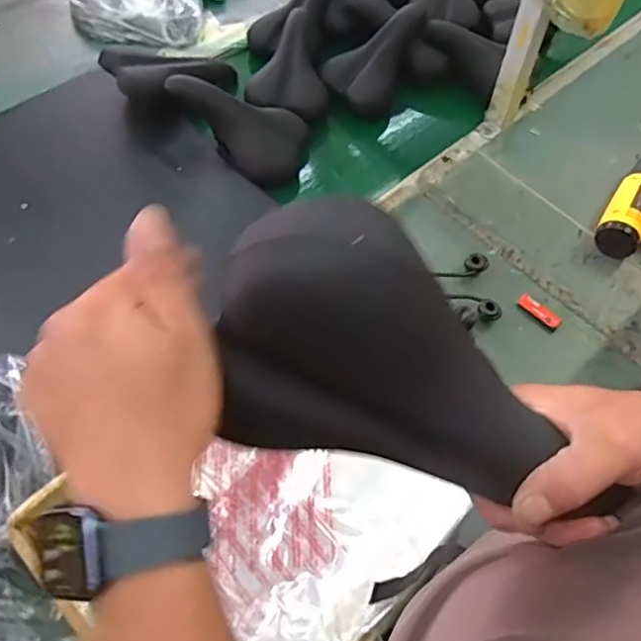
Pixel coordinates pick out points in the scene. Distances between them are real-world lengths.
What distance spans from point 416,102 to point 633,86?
449mm

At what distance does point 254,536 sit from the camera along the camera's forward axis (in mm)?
742

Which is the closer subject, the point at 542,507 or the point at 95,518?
the point at 95,518

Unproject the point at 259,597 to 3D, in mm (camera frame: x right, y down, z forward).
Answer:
(-68, 314, 705)

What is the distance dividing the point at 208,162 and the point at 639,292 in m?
0.784

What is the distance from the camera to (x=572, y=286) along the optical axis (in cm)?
99.4

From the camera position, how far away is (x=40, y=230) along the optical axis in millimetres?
1022

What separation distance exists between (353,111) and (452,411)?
1.013 m

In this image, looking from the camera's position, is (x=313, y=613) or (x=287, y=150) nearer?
(x=313, y=613)

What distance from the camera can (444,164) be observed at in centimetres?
113.3

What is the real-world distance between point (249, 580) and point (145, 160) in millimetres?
710

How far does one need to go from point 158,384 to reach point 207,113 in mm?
894

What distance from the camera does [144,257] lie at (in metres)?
0.297

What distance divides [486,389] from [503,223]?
79.8 centimetres

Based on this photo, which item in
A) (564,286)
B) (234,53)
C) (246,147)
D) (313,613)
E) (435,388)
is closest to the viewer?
(435,388)

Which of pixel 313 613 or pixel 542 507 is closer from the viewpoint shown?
pixel 542 507

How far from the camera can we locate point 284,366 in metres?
0.304

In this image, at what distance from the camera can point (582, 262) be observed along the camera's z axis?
3.342 feet

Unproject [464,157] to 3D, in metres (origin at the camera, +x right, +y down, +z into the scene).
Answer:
(0.276, -0.312, 1.141)

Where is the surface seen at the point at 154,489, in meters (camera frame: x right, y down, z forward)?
(-0.073, 0.074, 0.275)

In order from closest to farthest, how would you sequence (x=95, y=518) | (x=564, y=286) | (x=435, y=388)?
(x=95, y=518) < (x=435, y=388) < (x=564, y=286)

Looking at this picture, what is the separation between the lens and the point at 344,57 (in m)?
1.180

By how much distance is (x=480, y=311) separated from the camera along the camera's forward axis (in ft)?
3.108
